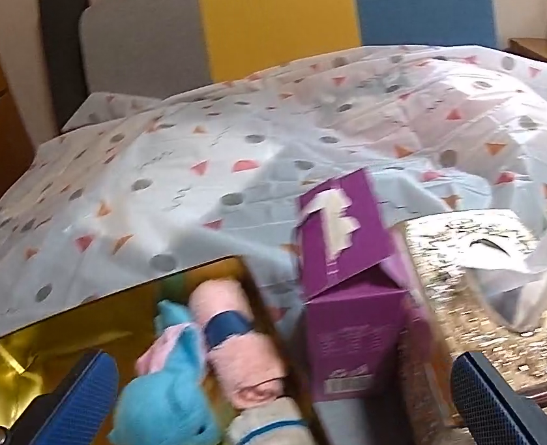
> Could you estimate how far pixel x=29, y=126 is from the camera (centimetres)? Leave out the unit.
136.9
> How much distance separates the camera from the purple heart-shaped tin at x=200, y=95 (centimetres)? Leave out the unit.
purple heart-shaped tin not found
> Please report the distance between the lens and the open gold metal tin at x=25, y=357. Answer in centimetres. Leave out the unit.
34.6
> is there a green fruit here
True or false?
false
